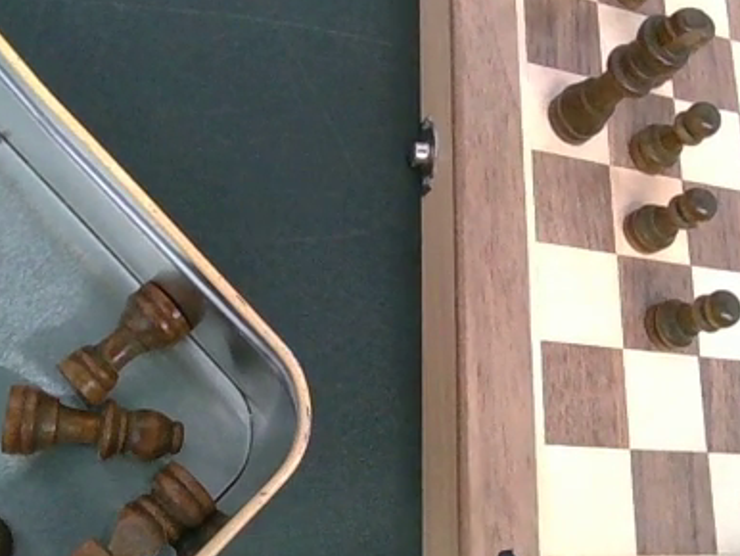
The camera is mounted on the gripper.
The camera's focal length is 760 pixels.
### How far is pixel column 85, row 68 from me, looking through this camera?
21.8 cm

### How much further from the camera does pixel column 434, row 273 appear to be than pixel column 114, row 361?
5.2 cm

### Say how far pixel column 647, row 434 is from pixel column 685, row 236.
7.0 cm

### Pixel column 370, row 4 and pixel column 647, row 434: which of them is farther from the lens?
pixel column 370, row 4

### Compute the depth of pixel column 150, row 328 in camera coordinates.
18.2 cm

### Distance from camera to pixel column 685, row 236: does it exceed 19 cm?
yep

